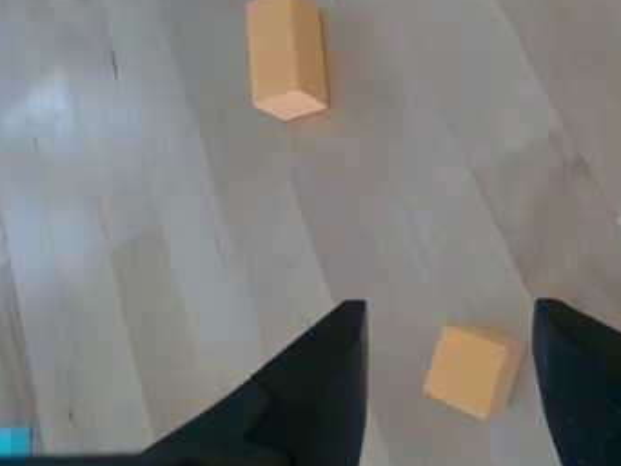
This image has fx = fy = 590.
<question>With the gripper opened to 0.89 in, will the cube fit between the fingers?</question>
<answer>nope</answer>
